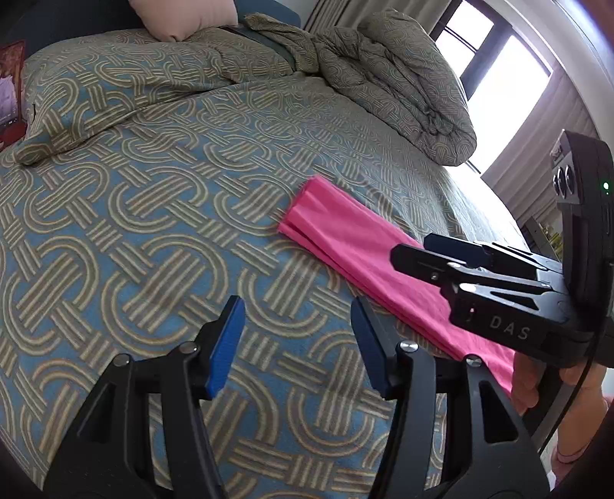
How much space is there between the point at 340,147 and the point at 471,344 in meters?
0.35

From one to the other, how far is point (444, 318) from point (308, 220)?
0.17 meters

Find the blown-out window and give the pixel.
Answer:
[495, 58]

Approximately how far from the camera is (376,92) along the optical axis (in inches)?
24.79

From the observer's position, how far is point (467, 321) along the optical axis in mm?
98

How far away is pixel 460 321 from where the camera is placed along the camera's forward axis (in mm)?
101

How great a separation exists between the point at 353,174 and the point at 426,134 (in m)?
0.52

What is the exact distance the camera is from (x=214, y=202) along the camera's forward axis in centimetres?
18.7

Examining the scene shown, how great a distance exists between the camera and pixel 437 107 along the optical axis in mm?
568

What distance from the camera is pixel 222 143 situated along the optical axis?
0.24m

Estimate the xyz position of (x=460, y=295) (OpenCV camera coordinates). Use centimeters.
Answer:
(8.7, 2.8, 10.3)

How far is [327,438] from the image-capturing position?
0.343 ft

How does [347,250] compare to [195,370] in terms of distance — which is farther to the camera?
[347,250]

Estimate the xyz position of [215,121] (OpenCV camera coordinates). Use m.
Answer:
(-0.109, -0.159, 0.266)

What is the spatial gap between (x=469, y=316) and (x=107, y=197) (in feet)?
0.86

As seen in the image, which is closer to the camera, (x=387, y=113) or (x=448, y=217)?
(x=448, y=217)

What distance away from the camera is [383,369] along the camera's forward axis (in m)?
0.07

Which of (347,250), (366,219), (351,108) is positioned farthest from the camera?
(351,108)
